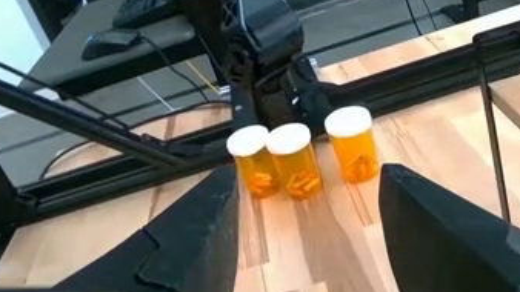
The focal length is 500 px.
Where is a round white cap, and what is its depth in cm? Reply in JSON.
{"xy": [288, 137], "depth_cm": 50.4}
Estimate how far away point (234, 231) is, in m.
0.093
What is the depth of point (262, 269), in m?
0.437
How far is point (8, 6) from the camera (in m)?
3.407
